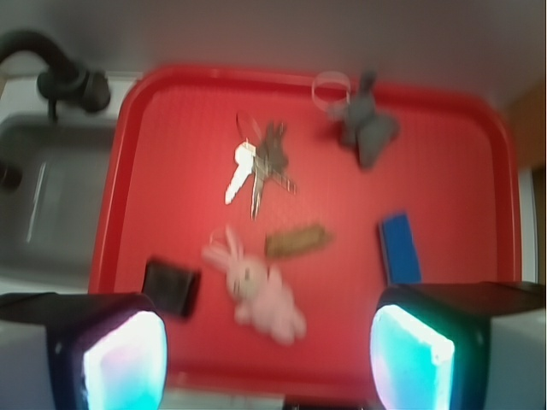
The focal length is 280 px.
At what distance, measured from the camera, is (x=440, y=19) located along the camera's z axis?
216mm

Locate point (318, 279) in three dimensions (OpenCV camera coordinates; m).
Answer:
(0.056, 0.067, 0.268)

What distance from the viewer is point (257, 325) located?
235 mm

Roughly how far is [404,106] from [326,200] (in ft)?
0.453

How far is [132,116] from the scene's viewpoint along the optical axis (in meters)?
0.279

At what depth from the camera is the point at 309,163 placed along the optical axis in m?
0.287

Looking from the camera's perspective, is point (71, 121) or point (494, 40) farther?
point (71, 121)

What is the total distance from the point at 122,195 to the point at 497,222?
38.7cm

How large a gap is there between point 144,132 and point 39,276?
0.180 metres

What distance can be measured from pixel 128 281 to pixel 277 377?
16.4cm

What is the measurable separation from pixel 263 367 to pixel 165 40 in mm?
324

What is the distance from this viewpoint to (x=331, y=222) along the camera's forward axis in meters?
0.278

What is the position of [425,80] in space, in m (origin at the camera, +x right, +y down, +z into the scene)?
(0.173, -0.135, 0.283)

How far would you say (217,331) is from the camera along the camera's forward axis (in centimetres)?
25.7

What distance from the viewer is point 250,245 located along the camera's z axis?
0.889 feet

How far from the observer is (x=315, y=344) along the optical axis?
0.259 m

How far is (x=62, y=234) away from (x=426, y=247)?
0.370m

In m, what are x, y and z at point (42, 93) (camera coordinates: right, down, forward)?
(-0.223, -0.118, 0.269)

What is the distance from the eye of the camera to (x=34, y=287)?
265 mm

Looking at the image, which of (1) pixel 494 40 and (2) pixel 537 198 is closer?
(1) pixel 494 40

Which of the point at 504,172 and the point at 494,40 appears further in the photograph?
the point at 504,172
